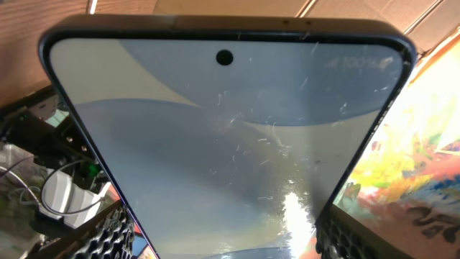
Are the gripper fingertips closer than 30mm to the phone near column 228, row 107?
No.
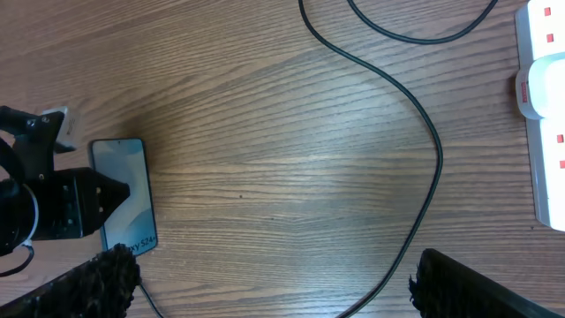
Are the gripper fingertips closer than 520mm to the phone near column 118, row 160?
Yes.
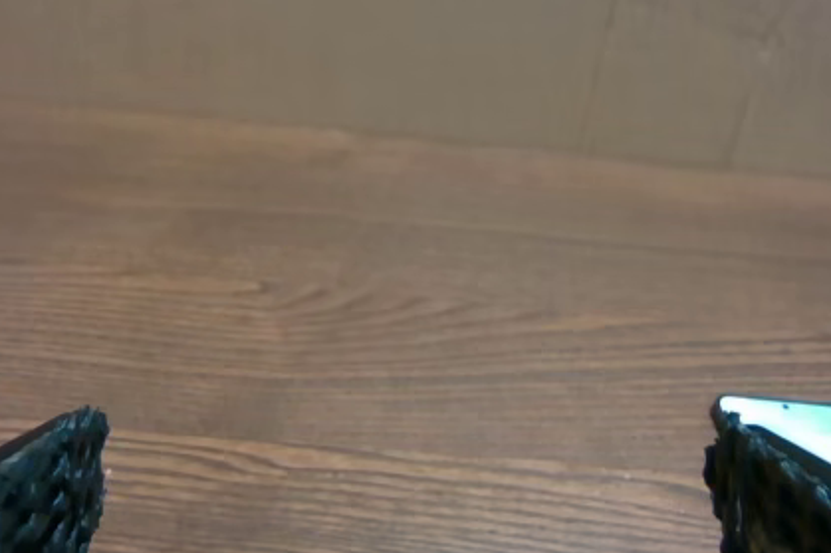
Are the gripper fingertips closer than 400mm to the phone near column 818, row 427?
Yes.
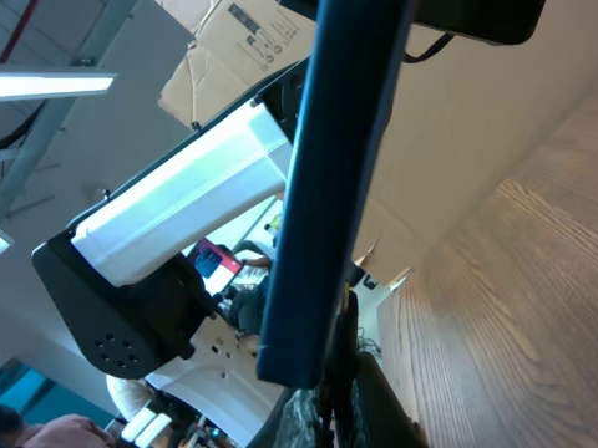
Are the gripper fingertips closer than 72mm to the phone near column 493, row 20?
No.
